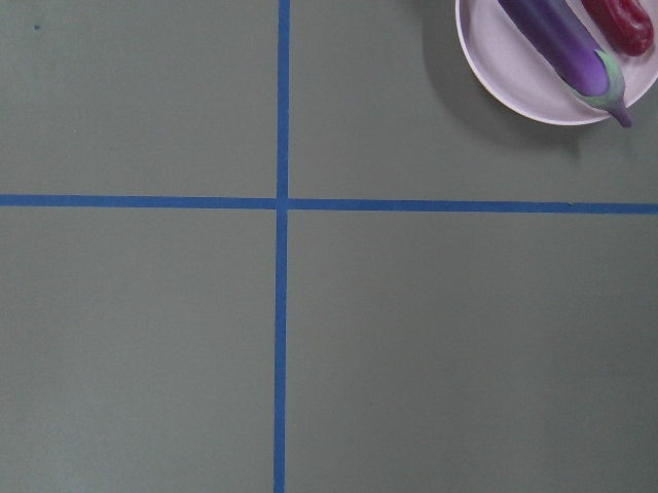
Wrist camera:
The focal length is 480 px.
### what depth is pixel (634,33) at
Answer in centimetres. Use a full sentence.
The camera depth at pixel (634,33) is 41.3 centimeters.

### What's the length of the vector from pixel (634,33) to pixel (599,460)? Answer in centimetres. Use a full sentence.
Pixel (599,460) lies at a distance from pixel (634,33) of about 39.2 centimeters.

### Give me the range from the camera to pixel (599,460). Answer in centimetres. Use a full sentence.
Measured from the camera, pixel (599,460) is 45.1 centimeters away.

